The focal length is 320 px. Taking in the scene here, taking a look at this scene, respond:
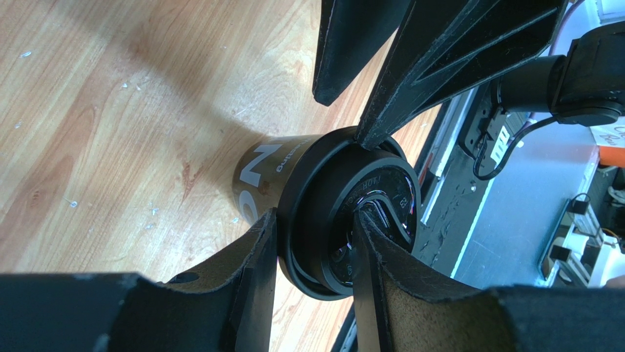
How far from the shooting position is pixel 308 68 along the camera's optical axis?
238mm

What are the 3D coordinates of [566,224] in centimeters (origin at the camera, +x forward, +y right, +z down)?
(66.2, 52.7, 9.5)

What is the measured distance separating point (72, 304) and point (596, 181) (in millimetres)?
1028

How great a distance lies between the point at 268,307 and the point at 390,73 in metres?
0.090

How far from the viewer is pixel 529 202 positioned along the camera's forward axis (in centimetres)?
53.8

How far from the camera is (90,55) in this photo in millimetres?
161

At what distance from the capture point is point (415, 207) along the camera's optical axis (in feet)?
0.544

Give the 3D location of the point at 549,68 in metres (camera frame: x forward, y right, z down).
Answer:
(0.336, 0.249, -0.118)

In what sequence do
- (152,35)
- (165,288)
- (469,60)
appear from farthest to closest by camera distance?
1. (152,35)
2. (469,60)
3. (165,288)

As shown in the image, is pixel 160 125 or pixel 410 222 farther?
pixel 160 125

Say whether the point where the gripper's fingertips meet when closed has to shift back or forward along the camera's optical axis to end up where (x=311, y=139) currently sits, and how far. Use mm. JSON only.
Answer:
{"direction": "forward", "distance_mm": 22}

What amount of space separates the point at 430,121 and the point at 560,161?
0.425 m

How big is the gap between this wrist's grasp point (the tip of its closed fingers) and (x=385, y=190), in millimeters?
36

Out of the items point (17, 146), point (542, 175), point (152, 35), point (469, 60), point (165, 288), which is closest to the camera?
point (165, 288)

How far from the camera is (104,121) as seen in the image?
0.169 m

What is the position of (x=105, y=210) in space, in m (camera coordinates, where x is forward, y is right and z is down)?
(0.177, -0.119, 0.018)

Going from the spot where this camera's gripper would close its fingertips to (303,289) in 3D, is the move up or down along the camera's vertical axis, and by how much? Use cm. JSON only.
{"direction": "down", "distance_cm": 3.1}

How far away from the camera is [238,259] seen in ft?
0.283

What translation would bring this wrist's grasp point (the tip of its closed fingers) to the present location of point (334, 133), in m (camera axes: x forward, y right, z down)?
(-0.004, 0.009, -0.040)

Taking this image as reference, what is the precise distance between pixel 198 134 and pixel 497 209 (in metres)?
0.442

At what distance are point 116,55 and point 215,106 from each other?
58mm

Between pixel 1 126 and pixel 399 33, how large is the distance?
0.594ft

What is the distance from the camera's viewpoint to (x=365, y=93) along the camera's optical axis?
0.277m

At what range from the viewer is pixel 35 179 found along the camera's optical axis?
157 mm

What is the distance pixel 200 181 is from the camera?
20.6 cm

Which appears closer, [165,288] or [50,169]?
[165,288]

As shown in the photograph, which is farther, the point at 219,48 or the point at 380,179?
the point at 219,48
